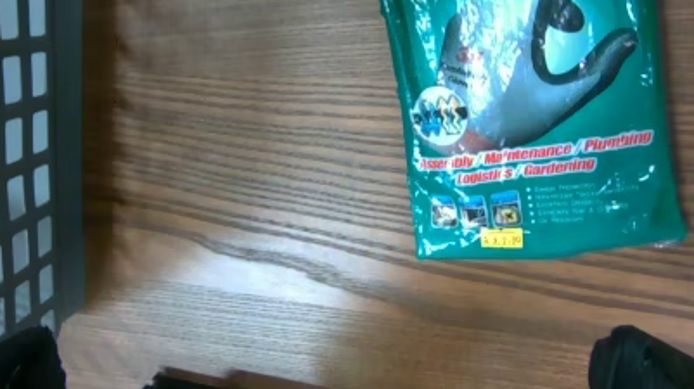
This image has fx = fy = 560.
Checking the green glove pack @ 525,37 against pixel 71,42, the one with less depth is the green glove pack @ 525,37.
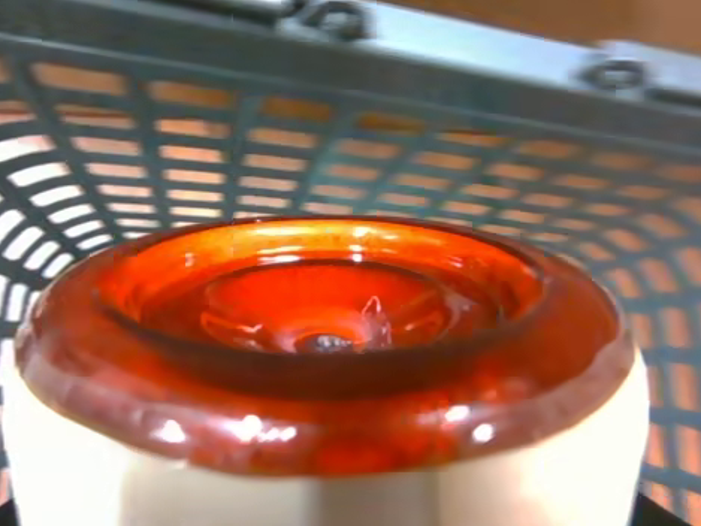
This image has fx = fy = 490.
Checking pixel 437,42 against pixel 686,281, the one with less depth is pixel 437,42.
